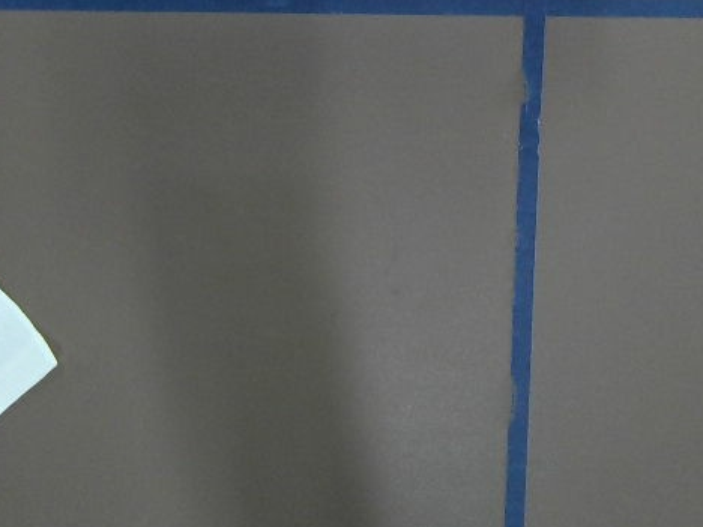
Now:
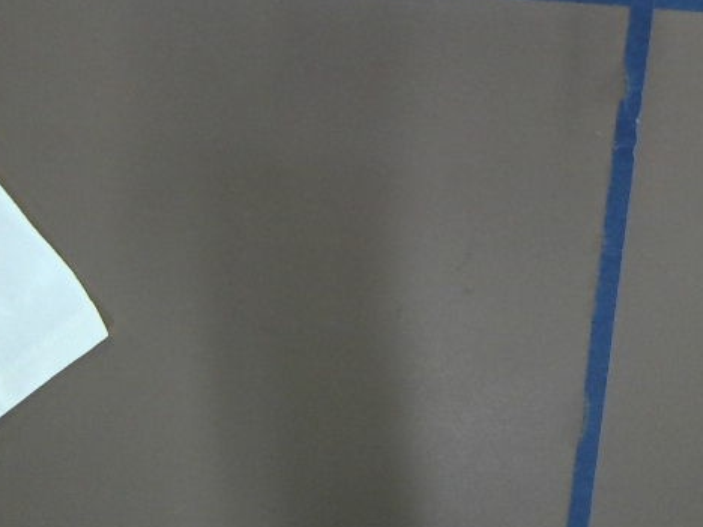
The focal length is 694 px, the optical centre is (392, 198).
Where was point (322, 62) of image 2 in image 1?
[240, 87]
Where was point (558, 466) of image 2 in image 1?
[493, 446]
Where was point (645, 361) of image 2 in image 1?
[564, 342]
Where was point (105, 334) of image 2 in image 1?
[55, 362]
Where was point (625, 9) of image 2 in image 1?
[519, 19]
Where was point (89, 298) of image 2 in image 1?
[36, 329]
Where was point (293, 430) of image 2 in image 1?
[244, 436]
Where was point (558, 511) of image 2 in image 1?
[497, 488]
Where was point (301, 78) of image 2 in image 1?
[222, 104]
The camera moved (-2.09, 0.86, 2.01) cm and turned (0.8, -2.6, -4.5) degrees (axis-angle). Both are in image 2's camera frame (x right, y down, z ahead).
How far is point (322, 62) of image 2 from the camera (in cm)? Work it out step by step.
Match in image 1: (240, 87)
Lens distortion: small
Without the rotation = (240, 87) rotated by (-0.8, 2.6, 4.5) degrees = (282, 88)
Parallax in x = 282 - 322 = -40 px
Pixels from centre = 282 - 392 = -110 px
Depth = (focal length × move right - pixels from centre × move ahead) / parallax = (694 × (-2.09) - (-110) × 2.01) / (-40) = (-1450.46 - (-221.1)) / (-40) = -1229.36 / (-40) = 30.7 cm
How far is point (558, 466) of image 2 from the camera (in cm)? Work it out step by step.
Match in image 1: (493, 446)
Lens distortion: small
Without the rotation = (493, 446) rotated by (-0.8, 2.6, 4.5) degrees = (506, 467)
Parallax in x = 506 - 558 = -52 px
Pixels from centre = 506 - 392 = 114 px
Depth = (focal length × move right - pixels from centre × move ahead) / parallax = (694 × (-2.09) - 114 × 2.01) / (-52) = (-1450.46 - 229.14) / (-52) = -1679.6 / (-52) = 32.3 cm
